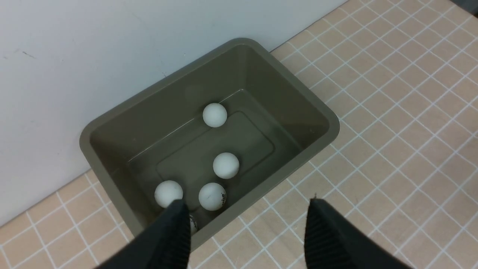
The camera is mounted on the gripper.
required jaw opening for the table tennis ball - 4 cm
the box width across - 31 cm
true distance the table tennis ball located at column 226, row 164 to the box located at column 317, row 144 - 13 cm
